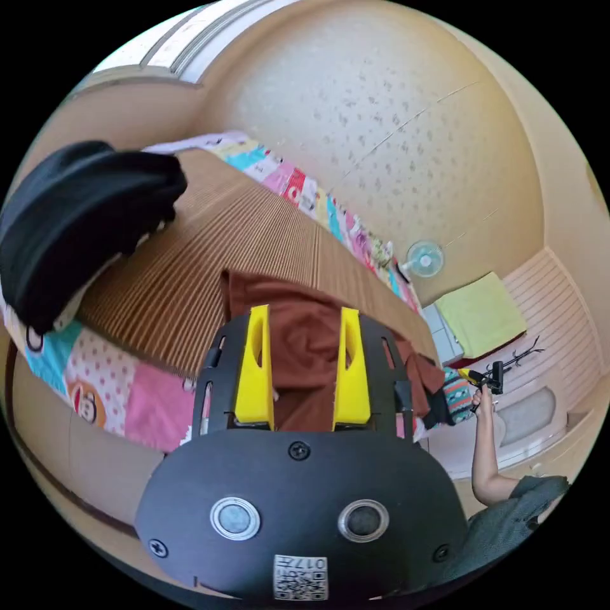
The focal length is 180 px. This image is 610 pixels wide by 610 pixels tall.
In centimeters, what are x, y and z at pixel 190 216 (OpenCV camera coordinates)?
(-28.6, -23.0, 34.4)

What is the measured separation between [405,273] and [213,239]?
1645mm

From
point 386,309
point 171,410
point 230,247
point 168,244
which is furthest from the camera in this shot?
point 386,309

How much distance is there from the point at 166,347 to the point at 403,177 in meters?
1.687

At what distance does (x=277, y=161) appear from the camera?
0.961 m

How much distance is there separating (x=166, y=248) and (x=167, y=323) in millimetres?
159

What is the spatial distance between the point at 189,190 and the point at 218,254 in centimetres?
26.4

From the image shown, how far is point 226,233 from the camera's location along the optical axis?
398mm

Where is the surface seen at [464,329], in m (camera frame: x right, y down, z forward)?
(1.761, 0.204, 1.546)

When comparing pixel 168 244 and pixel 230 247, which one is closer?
pixel 168 244

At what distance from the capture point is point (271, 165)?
0.859m

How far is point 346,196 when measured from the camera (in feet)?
4.127

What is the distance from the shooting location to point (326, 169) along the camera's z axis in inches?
43.24

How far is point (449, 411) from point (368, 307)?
70.7 cm

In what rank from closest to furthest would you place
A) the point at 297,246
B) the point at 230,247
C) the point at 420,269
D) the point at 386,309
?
the point at 230,247 → the point at 297,246 → the point at 386,309 → the point at 420,269

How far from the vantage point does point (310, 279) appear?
0.537 meters

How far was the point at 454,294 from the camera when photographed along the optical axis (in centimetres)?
180.8

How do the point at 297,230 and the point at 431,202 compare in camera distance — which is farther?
the point at 431,202

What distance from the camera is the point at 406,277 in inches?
58.02

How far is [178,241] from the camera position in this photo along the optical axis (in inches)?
11.63

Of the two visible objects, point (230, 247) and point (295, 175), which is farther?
point (295, 175)

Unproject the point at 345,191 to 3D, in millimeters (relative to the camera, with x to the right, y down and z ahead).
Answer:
(297, -952, 1225)

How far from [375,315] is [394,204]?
1.134 meters
